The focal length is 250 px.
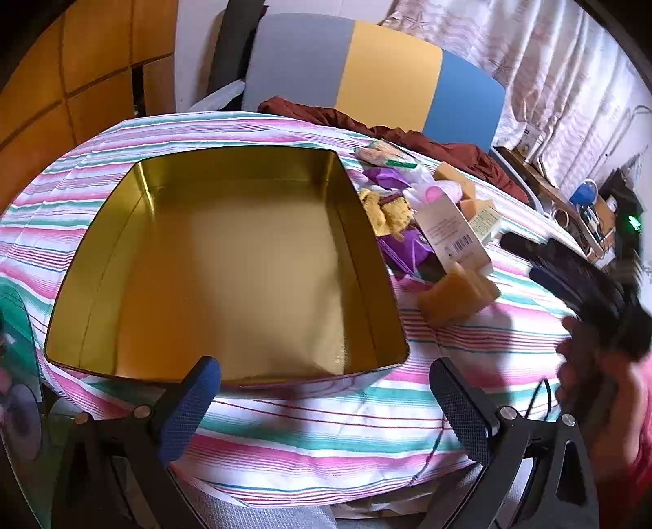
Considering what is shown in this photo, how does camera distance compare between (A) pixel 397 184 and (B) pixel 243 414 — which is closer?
(B) pixel 243 414

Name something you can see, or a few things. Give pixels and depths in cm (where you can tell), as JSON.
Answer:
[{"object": "empty gold tin box", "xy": [228, 261], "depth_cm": 22.8}, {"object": "cluttered shelf", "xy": [587, 212]}, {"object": "yellow pouch", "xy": [385, 210], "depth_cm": 25.4}, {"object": "cream carton", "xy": [452, 228], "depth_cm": 22.9}, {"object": "striped tablecloth", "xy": [326, 440], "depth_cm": 15.6}]

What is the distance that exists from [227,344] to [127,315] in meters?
0.105

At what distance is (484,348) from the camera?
22.3 cm

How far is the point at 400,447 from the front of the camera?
0.522 feet

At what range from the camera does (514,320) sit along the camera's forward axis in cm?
25.2

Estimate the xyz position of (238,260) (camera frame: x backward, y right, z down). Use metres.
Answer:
(-0.231, -0.083, -0.022)

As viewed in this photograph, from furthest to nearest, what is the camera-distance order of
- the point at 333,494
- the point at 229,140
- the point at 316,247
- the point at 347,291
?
the point at 229,140
the point at 316,247
the point at 347,291
the point at 333,494

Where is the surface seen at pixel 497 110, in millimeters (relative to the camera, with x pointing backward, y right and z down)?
(-738, 809, -810)

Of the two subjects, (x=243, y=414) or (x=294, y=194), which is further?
(x=294, y=194)

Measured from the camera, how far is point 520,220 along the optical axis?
1.477 feet

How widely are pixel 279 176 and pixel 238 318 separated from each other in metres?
0.203

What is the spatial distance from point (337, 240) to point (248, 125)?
0.336m

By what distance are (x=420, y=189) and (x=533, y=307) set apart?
0.250 meters

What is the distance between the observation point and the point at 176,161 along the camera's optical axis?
0.252m

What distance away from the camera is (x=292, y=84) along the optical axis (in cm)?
74.0

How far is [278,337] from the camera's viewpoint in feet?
0.643

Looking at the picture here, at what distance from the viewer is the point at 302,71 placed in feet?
2.296
